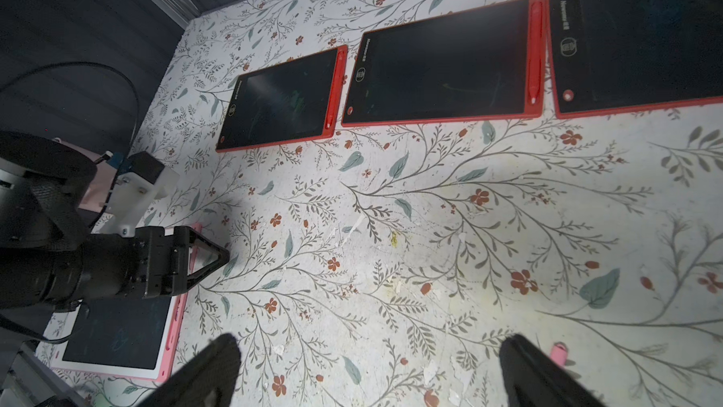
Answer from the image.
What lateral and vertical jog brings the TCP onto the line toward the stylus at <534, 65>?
156 mm to the right, then 76 mm up.
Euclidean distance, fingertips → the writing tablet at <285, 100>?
381 mm.
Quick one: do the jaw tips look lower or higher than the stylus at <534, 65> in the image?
Lower.
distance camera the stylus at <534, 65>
266 mm.
